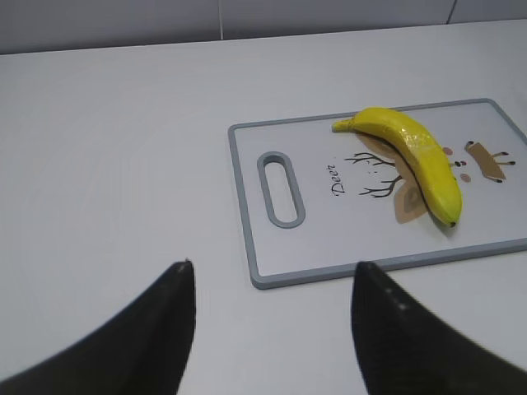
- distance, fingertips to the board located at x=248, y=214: 30.2 cm
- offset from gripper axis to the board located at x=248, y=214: 2.2 cm left, 10.3 cm down
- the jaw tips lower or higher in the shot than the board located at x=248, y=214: lower
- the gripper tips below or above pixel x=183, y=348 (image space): above
